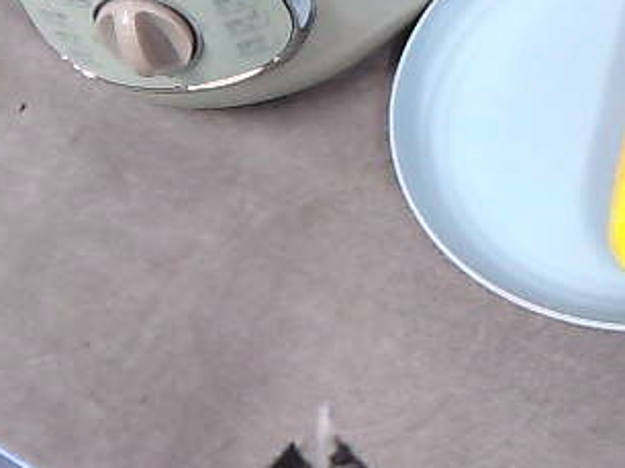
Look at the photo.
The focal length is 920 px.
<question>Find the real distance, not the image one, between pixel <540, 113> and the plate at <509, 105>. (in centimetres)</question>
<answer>About 1.4 centimetres</answer>
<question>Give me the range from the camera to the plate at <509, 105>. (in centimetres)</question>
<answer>About 39.9 centimetres</answer>
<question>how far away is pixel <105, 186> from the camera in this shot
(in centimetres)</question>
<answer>About 45.4 centimetres</answer>
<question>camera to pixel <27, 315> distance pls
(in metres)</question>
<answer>About 0.433 metres</answer>
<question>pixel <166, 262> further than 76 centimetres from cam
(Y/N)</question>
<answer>N</answer>
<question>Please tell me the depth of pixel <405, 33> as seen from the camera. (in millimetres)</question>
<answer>About 437 millimetres</answer>
